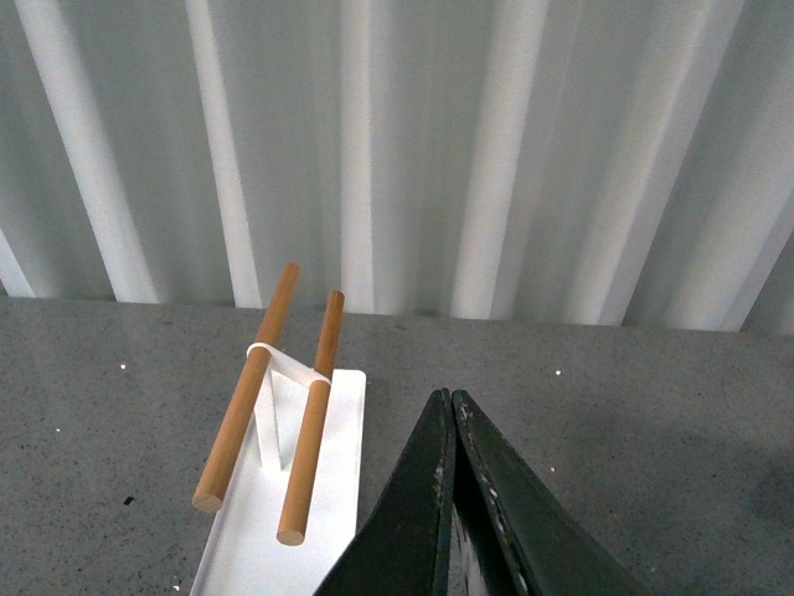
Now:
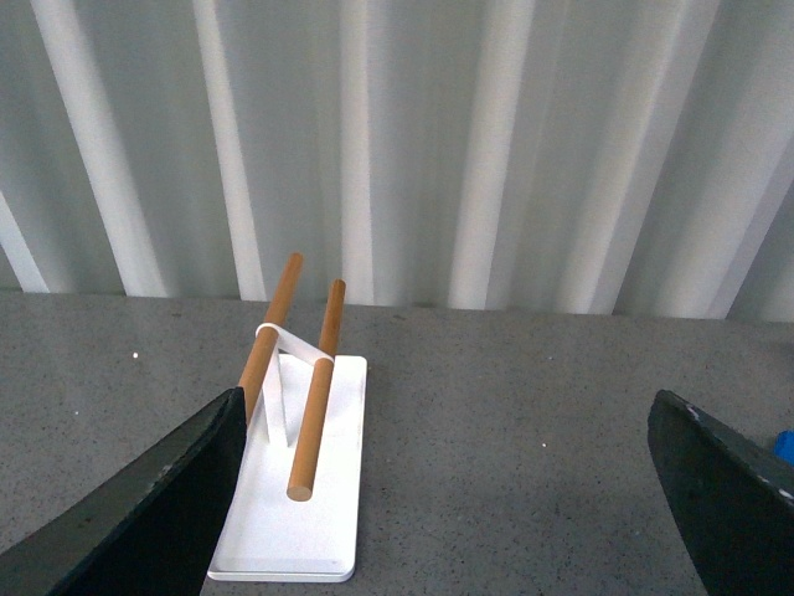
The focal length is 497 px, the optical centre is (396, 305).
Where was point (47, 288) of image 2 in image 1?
[33, 293]
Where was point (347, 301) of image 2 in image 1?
[347, 309]
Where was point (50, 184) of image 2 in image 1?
[35, 185]
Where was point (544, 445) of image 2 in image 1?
[552, 469]
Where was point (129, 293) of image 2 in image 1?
[119, 299]
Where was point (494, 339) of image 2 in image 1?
[499, 352]
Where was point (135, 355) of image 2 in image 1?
[123, 366]
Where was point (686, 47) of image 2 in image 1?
[708, 48]
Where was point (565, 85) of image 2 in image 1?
[577, 86]
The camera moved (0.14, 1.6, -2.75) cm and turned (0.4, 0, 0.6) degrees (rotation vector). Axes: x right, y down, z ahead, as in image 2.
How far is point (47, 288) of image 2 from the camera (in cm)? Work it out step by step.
Same point in image 1: (33, 293)
Lens distortion: small
With the camera's turn undone = (33, 293) rotated by (-0.4, 0, -0.6) degrees = (33, 300)
Disparity in x = 33 − 47 = -14 px
Pixels from centre = 33 − 396 = -363 px
Depth = (focal length × move right − pixels from centre × move ahead) ÷ disparity = (497 × 0.14 − (-363) × (-2.75)) ÷ (-14) = (69.58 − 998.25) ÷ (-14) = -928.67 ÷ (-14) = 66.3 cm
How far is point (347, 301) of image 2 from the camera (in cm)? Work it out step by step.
Same point in image 1: (347, 309)
Lens distortion: small
With the camera's turn undone = (347, 309) rotated by (-0.4, 0, -0.6) degrees = (347, 313)
Disparity in y = 313 − 301 = 12 px
Pixels from centre = 313 − 305 = 8 px
Depth = (focal length × move down − pixels from centre × move ahead) ÷ disparity = (497 × 1.6 − 8 × (-2.75)) ÷ 12 = (795.2 − (-22)) ÷ 12 = 817.2 ÷ 12 = 68.1 cm
